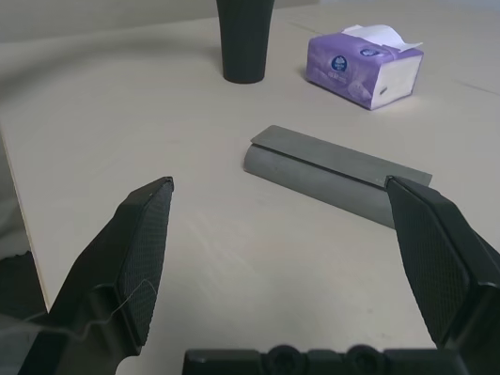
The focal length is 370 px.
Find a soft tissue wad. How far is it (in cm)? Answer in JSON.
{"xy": [366, 64], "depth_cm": 45.6}
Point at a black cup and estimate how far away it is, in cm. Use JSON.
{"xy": [245, 7], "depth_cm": 46.5}
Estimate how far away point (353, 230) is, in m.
0.300
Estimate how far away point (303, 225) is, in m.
0.304
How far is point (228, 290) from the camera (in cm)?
25.0
